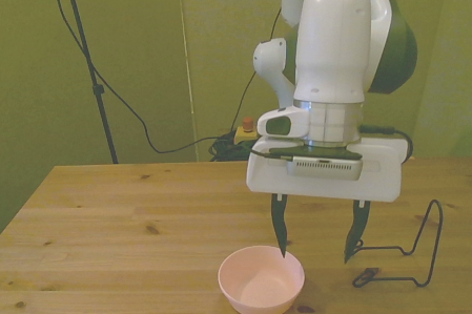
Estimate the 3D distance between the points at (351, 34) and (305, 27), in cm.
5.2
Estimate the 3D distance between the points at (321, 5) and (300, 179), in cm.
20.6
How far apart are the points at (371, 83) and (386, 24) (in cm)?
7.8
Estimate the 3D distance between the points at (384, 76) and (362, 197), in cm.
16.5
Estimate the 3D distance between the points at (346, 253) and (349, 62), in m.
0.25
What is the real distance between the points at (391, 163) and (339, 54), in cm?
14.9
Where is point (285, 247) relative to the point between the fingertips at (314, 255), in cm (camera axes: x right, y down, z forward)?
-4.3, -1.3, -0.7
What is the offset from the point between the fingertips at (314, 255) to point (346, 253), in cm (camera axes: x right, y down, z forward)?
3.9, -0.6, -2.3
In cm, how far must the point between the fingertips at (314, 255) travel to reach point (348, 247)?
5.1
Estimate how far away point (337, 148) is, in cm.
51.3
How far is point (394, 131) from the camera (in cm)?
51.2
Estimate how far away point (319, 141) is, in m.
0.50
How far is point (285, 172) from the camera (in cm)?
54.3
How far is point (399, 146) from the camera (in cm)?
51.7
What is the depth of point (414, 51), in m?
0.55
